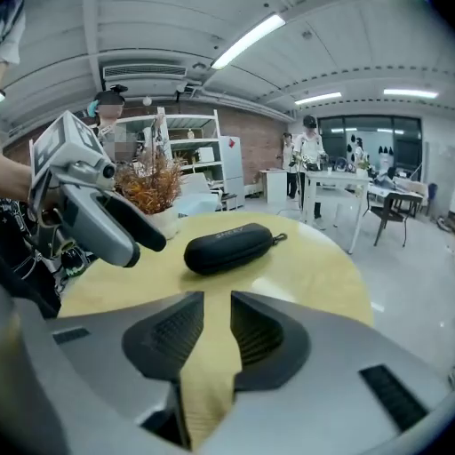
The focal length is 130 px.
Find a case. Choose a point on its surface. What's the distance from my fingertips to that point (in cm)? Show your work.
Where the fingertips would meet: pixel (208, 286), depth: about 10.7 cm
Case: pixel (227, 248), depth: about 20.5 cm
Forward = object depth - fingertip depth = 20.5 - 10.7 = 9.8 cm
Right of the fingertips: about 2.5 cm
Down from the fingertips: about -1.5 cm
Distance = sqrt(forward^2 + right^2 + down^2) = sqrt(9.8^2 + 2.5^2 + (-1.5)^2) = 10.2 cm
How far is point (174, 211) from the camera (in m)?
0.372
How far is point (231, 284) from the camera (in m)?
0.191
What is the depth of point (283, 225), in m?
0.343
